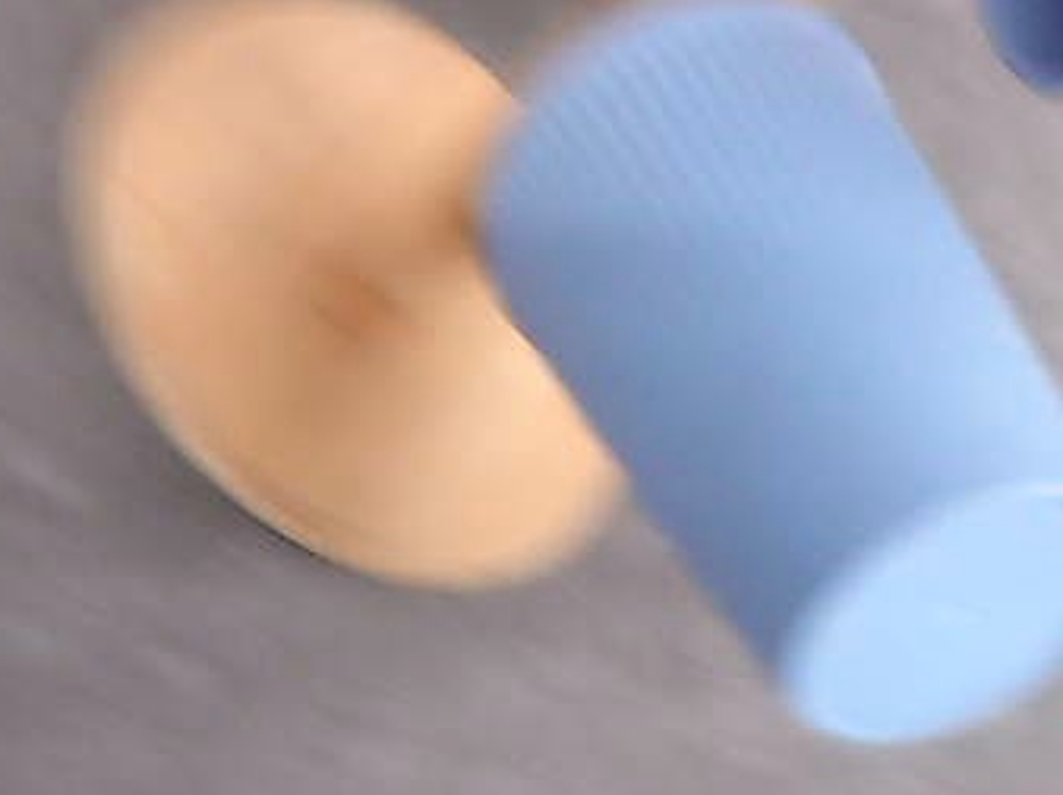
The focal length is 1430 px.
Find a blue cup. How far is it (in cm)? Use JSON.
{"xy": [727, 244], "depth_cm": 21.0}
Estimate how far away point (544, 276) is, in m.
0.227
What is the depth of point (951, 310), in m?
0.209
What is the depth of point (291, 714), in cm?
32.0
